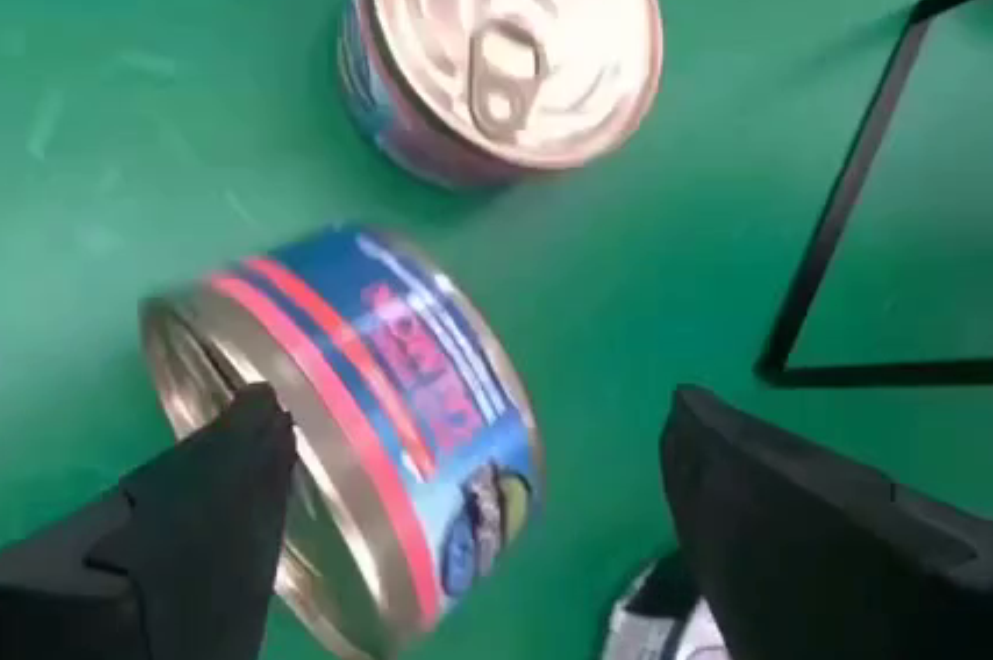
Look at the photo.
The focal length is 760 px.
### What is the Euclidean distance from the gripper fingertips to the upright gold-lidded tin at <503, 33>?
Something like 11.6cm.

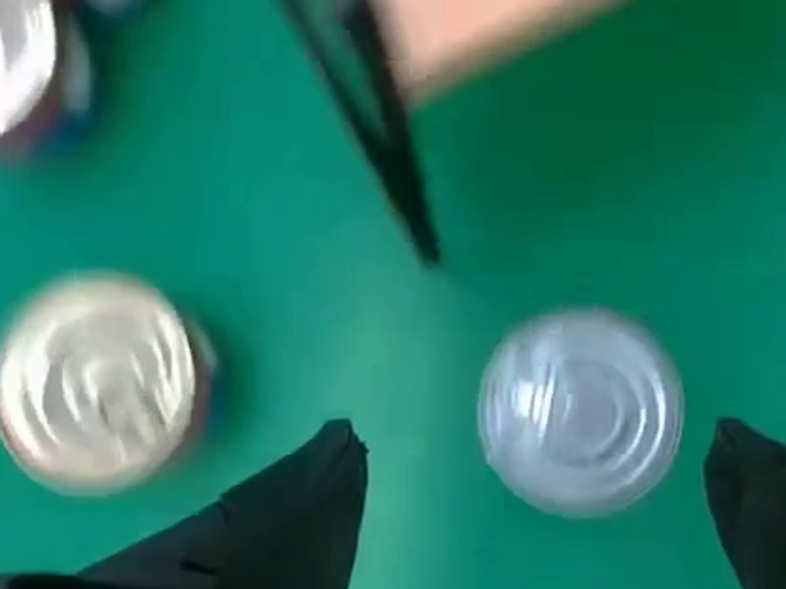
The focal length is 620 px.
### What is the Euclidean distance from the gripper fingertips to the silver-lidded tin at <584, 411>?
Something like 15.3cm.

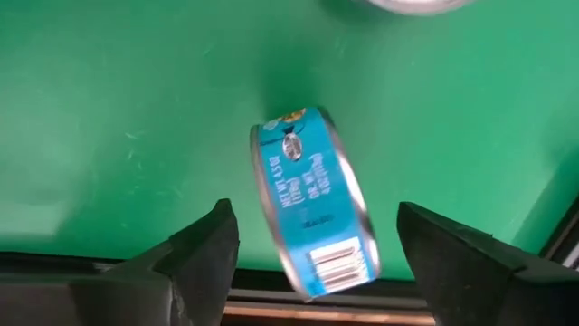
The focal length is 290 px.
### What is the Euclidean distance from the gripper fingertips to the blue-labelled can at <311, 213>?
Something like 1.0cm.

